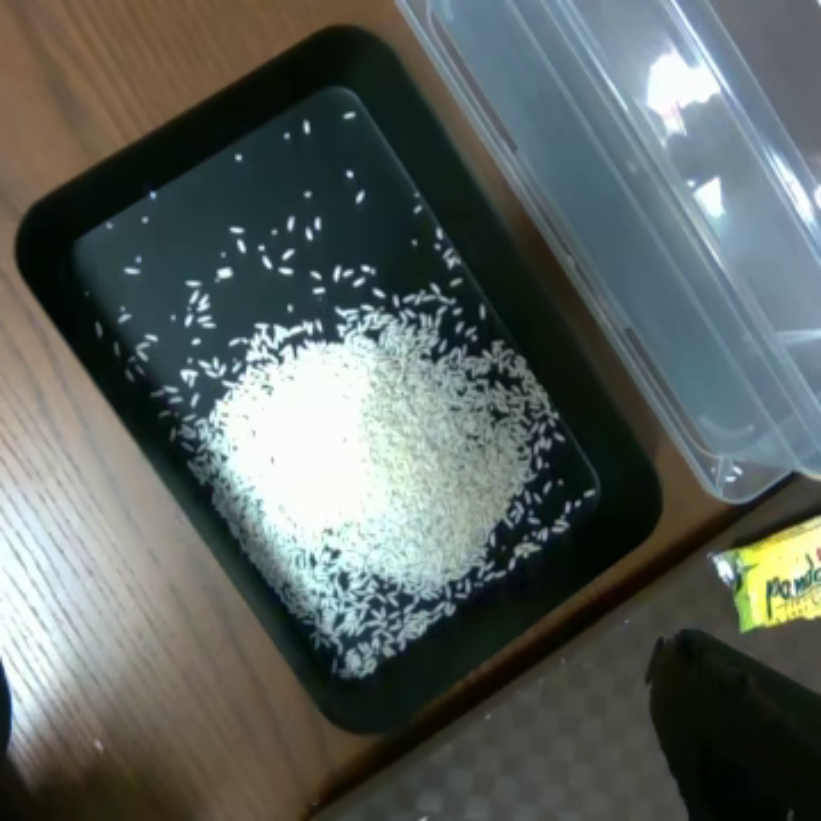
(1) By how much, and which way, is the black tray at pixel (336, 76) off to the side of the gripper? [m] Just the number. Positive means right.
Solution: 0.005
(2) How far ahead of the fingertips, in the direction they point, is the black tray at pixel (336, 76)? [m] Just the number.
Solution: 0.314
(3) According to the camera on the gripper, do we move up or down to point at the black tray at pixel (336, 76)?
Solution: up
